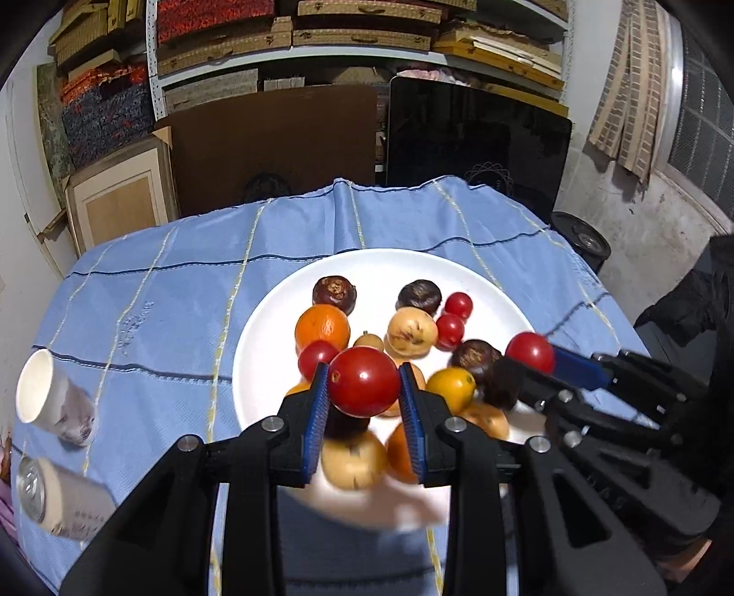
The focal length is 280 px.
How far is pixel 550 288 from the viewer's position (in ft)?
1.01

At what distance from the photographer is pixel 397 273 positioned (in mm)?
292

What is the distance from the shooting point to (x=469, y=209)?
42.2cm

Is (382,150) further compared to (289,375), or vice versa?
(382,150)

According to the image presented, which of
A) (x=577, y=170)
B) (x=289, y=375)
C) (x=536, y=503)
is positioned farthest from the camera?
(x=577, y=170)

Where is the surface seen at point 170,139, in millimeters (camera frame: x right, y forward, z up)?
(-740, 764, 631)

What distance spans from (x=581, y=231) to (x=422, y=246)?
124.3 centimetres

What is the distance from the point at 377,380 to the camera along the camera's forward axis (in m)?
0.10

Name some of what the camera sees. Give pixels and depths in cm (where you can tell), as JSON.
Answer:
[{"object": "can", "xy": [60, 498]}, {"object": "blue-clothed table", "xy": [175, 294], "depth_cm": 28.9}, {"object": "paper cup", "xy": [44, 397]}, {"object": "white plate", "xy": [262, 349], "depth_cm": 21.9}]

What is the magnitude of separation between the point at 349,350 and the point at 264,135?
1088mm

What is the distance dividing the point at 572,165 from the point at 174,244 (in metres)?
1.76

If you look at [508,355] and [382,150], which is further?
[382,150]

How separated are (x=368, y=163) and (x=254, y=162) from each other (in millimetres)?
462

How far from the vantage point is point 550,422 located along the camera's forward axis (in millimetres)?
91

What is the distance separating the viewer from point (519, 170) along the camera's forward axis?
1.09m

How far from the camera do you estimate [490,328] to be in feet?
0.84

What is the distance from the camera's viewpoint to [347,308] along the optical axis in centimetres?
25.9

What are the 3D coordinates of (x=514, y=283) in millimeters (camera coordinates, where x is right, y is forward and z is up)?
(191, 319, 24)
